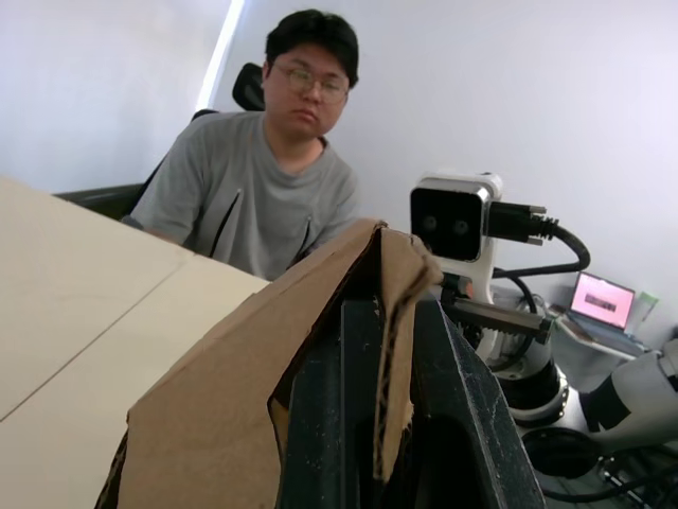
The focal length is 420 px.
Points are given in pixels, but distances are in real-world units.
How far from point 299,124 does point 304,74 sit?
9.8 centimetres

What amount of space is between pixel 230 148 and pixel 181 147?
10.7 cm

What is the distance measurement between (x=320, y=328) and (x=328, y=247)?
20 millimetres

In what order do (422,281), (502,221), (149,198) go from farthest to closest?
(149,198) → (502,221) → (422,281)

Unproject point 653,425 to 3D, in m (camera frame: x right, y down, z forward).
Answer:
(0.246, 0.137, 0.322)

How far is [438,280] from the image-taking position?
0.228 feet

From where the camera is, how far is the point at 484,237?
0.221 metres

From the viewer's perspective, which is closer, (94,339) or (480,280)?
(480,280)

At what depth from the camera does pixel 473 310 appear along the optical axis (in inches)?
8.54

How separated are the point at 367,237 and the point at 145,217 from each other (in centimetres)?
94.1

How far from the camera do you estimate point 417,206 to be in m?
0.231

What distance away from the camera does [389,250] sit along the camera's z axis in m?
0.079

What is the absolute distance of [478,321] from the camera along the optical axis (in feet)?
0.708

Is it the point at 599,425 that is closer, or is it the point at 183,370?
the point at 183,370

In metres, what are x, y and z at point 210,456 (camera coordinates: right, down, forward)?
(-0.029, 0.046, 0.092)

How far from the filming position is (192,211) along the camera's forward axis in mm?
921

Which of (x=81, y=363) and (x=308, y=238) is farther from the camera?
(x=308, y=238)

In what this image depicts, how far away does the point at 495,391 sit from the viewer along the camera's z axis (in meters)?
0.065

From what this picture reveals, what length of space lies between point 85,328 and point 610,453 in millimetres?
489

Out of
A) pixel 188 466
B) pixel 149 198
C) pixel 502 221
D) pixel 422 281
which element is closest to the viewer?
pixel 422 281

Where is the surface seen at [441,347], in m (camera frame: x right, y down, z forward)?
(0.016, 0.016, 0.068)

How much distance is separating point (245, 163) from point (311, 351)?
89.7cm

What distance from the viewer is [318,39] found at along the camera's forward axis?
0.831 m
